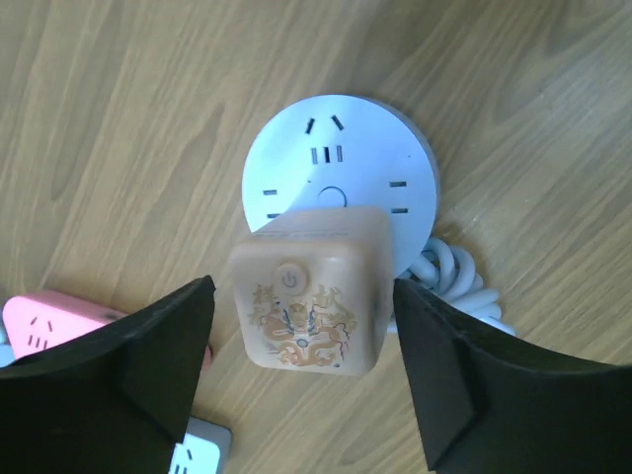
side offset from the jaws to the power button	left by 0.004 m
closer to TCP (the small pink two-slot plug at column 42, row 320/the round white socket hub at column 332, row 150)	the round white socket hub
